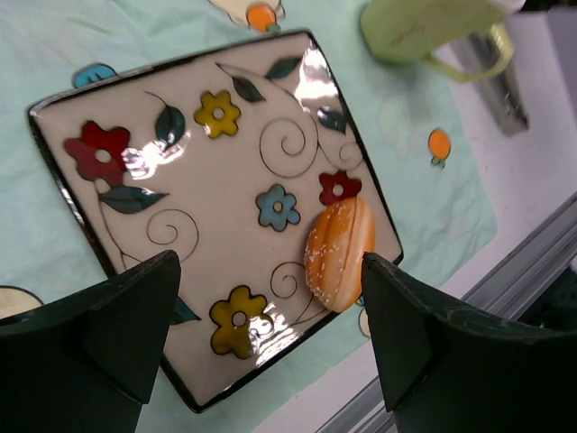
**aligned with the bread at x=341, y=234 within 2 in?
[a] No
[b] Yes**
a

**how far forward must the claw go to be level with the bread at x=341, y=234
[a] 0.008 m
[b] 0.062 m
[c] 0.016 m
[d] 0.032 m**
b

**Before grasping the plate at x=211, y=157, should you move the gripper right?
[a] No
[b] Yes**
a

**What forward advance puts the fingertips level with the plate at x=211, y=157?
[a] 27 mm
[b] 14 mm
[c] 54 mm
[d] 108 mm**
d

